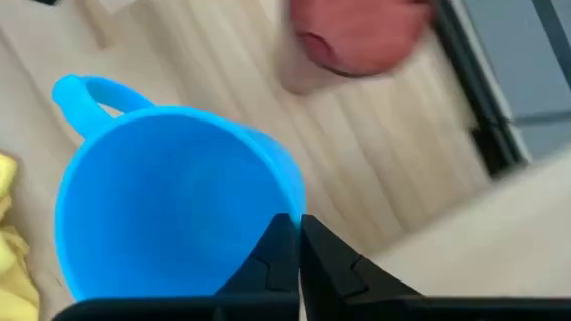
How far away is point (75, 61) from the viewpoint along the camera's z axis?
1.032 ft

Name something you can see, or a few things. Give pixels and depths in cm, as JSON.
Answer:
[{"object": "bright blue mug", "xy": [172, 199], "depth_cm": 15.4}, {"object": "handle", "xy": [86, 93], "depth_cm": 12.1}]

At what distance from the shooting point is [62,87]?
0.120 m

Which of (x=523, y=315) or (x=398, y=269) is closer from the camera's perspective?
(x=523, y=315)

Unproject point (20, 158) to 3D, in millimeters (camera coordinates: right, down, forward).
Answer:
(-260, -2, 308)

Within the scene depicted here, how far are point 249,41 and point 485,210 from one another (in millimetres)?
260

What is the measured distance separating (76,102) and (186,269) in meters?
0.082

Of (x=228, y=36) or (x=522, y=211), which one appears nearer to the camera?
(x=522, y=211)

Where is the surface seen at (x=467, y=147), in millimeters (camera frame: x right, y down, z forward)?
(209, -15, 385)

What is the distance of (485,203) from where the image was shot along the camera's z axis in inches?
8.68

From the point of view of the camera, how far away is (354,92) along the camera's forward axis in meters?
0.360

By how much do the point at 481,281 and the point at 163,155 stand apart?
8.53 inches

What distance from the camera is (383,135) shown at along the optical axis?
1.203 feet

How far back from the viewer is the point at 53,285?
31.4 cm

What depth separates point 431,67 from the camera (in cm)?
37.7

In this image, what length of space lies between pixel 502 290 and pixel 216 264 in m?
0.197

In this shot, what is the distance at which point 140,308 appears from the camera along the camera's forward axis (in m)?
0.034

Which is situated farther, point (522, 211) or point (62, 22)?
point (62, 22)
